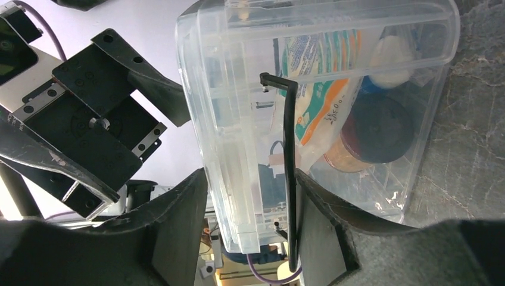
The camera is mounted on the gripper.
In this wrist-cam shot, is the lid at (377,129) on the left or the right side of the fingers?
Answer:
right
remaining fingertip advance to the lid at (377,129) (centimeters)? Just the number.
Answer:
2.1
